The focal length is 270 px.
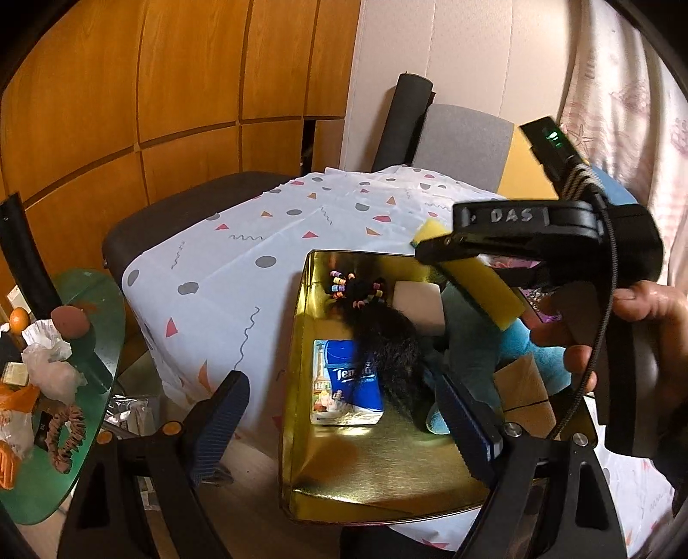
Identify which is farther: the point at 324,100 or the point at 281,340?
the point at 324,100

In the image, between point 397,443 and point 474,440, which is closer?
point 474,440

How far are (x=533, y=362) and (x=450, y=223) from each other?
0.44m

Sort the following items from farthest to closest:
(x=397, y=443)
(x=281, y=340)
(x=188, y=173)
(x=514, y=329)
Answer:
(x=188, y=173), (x=281, y=340), (x=514, y=329), (x=397, y=443)

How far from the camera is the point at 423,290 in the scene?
0.30m

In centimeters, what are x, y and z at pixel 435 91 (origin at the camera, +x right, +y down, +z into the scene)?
(45.3, -100.1, 91.2)

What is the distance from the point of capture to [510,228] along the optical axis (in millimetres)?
109

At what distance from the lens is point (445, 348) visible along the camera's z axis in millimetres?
244

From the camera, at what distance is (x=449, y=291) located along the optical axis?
0.958 ft

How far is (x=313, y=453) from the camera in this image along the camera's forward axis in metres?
0.18

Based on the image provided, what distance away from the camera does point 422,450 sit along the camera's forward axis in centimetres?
18.5

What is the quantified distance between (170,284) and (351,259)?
9.82 inches

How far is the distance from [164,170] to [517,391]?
0.87m

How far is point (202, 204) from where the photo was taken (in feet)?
1.74

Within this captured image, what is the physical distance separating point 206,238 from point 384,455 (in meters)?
0.42

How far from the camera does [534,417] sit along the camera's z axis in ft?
0.51

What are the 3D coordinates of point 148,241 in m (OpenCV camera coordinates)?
(-0.368, -0.114, 0.398)

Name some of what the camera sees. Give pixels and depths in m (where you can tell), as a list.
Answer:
- green side table (65, 430)
- blue plush toy (473, 344): 0.217 m
- white sponge (419, 303): 0.280 m
- gold tin box (301, 430): 0.190 m
- patterned tablecloth (224, 267): 0.348 m
- grey chair (465, 142): 0.834 m
